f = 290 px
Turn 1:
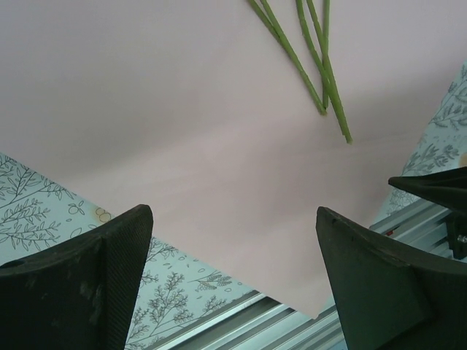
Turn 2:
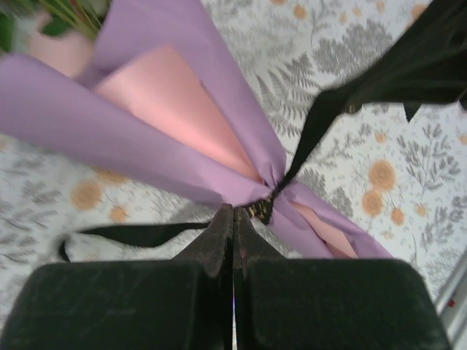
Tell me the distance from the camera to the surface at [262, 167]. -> 28.3 cm
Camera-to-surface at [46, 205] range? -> 28.1 cm
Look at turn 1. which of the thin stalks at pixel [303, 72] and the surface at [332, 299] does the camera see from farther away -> the surface at [332, 299]
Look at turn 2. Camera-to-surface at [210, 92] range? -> 27.6 cm
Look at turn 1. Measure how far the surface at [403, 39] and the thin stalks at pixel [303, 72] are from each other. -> 14.7 cm
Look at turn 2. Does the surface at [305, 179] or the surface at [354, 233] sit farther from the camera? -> the surface at [305, 179]
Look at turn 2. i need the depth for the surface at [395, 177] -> 37.3 cm
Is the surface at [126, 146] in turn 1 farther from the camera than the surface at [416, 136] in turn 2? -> no
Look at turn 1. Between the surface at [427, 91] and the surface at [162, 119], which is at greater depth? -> the surface at [427, 91]
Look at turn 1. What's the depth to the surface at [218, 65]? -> 25.3 cm
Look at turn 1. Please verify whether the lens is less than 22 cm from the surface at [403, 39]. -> no
